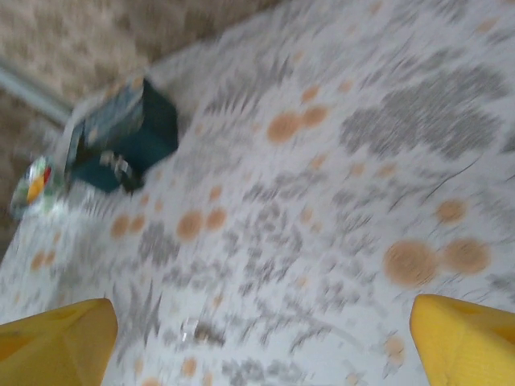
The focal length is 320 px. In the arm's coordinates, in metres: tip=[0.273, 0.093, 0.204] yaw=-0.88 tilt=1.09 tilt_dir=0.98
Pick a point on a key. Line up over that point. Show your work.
Key: pixel (197, 329)
Spot straight below the gripper: (385, 356)
Gap right in the picture ≈ -0.186 m
Gap up in the picture ≈ 0.033 m
Picture right, in the arm's axes = (cos(yaw), sin(yaw)) = (cos(-0.88), sin(-0.88)) = (0.637, -0.771)
Picture up, in the arm's axes = (-sin(yaw), cos(yaw)) = (0.771, 0.637)
Move = gap right * picture right + gap up * picture up = -0.186 * (0.637, -0.771) + 0.033 * (0.771, 0.637) = (-0.093, 0.164) m
New position = tip + move = (0.273, 0.093) + (-0.093, 0.164) = (0.180, 0.257) m
Distance to move = sqrt((-0.093)^2 + 0.164^2) = 0.189 m
Lined up to begin with (within 0.02 m)? 0.189 >= 0.02, so no
